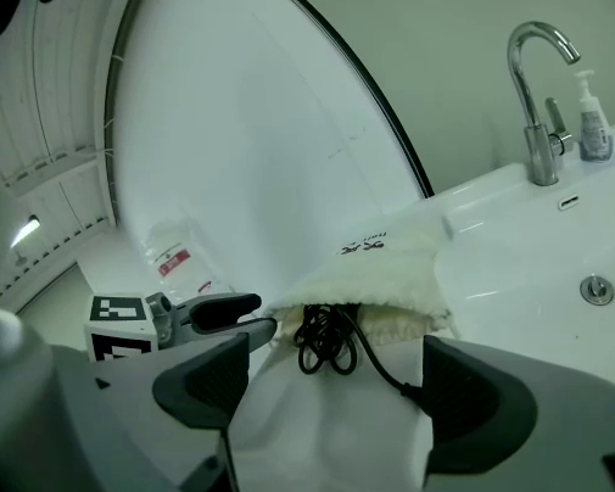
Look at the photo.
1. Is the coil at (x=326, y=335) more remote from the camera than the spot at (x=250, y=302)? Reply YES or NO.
NO
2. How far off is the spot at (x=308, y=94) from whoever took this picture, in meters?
0.362 meters
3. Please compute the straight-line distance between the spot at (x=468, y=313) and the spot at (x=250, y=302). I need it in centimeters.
27.6 centimeters
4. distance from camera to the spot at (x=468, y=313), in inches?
5.9 inches
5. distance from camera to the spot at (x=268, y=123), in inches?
17.8 inches
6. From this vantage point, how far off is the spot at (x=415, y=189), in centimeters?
35.2 centimeters
